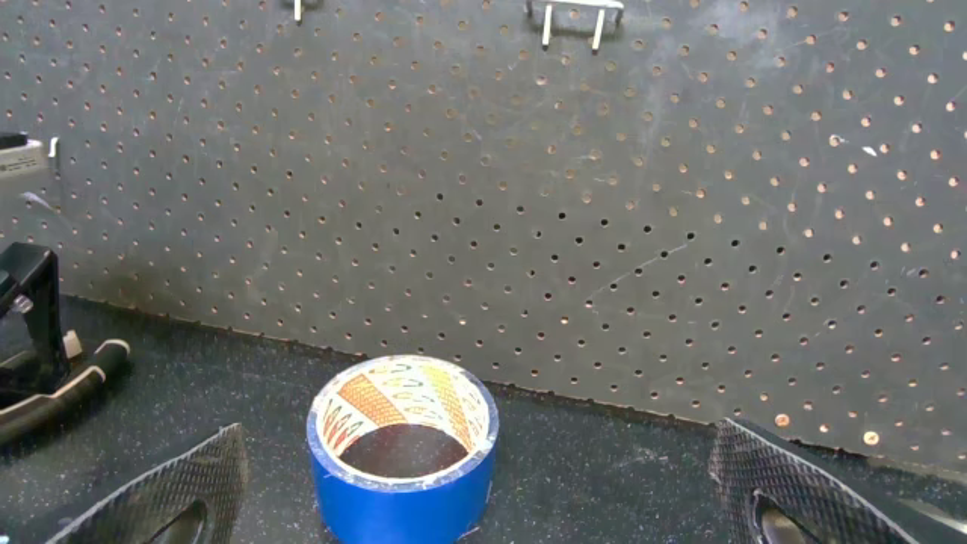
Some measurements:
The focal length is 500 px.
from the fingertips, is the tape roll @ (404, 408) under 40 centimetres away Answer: yes
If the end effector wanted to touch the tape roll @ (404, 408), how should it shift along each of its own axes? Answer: left by 4.7 centimetres; down by 13.0 centimetres; forward by 14.3 centimetres
